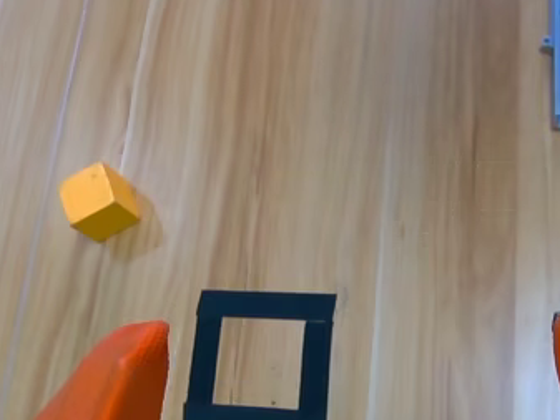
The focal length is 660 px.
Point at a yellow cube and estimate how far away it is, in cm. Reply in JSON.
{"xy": [98, 200], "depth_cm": 47.7}
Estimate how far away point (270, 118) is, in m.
0.51
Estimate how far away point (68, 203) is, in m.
0.48
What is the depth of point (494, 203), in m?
0.44
